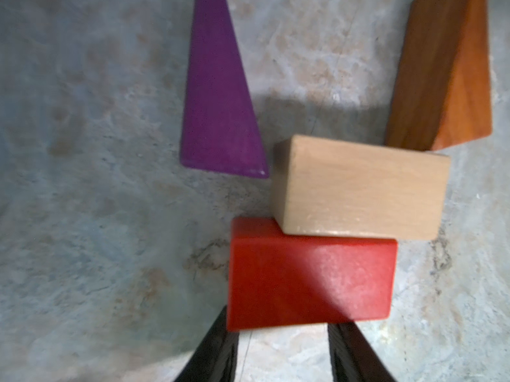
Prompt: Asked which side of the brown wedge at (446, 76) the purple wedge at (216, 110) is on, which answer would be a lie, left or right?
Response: right

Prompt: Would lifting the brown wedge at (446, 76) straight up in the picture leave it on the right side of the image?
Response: yes

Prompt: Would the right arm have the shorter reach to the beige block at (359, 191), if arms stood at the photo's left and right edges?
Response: yes

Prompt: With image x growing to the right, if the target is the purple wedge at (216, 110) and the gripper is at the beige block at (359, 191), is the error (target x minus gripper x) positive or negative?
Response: negative

